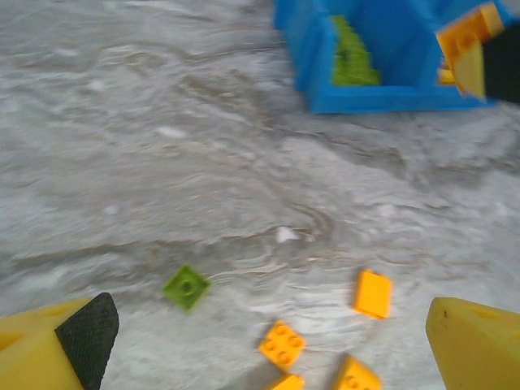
- If the small orange brick at x=374, y=288 should be pushed toward the small green square brick at x=188, y=286, do the fingers go on its right or left side in the camera image?
- right
- To blur out the long lime green brick at x=353, y=69 for privacy, which half of the image should I blur, left or right?
- right
- Suppose a robot drags the small orange brick at x=374, y=288 a little to the right. Relative to the image, is that away from the centre or toward the centre?
- away from the centre
- Trimming the picture from its left side, which would disappear sooner: the small green square brick at x=188, y=286 or the long lime green brick at x=353, y=69?
- the small green square brick
